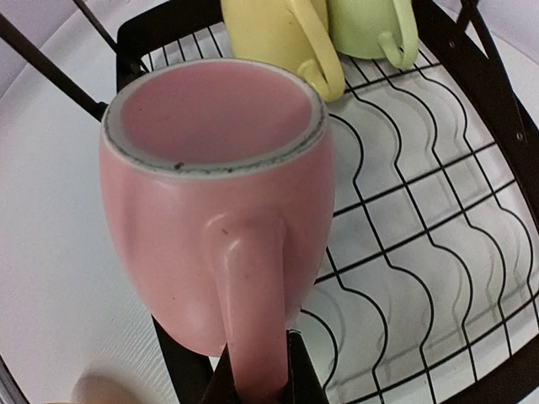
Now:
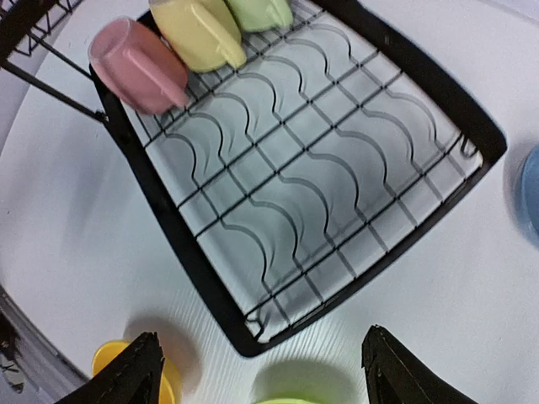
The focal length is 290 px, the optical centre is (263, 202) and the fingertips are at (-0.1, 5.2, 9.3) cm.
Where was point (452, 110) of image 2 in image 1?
out of view
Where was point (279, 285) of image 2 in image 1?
out of view
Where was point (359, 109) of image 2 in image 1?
[459, 215]
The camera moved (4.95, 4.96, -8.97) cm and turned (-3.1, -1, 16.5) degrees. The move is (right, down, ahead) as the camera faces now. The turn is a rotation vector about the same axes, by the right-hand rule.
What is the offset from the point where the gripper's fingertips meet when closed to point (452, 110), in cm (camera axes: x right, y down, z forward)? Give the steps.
Match in image 1: out of view, so can't triangulate
Estimated depth ~ 22.7 cm
Right of the camera ~ 18.1 cm
Down from the camera ~ -8.8 cm
Offset = (right, down, depth) - fingertips = (18.1, -8.8, 22.7) - (-0.1, 5.2, 9.3) = (18.2, -14.0, 13.4) cm
Between the fingers? no
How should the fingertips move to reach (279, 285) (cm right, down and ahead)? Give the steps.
Match in image 1: out of view, so can't triangulate
Estimated depth ~ 26.5 cm
Right of the camera ~ 1.5 cm
Down from the camera ~ 7.8 cm
Offset = (right, down, depth) - fingertips = (1.5, 7.8, 26.5) - (-0.1, 5.2, 9.3) = (1.6, 2.6, 17.2) cm
Between the fingers? no
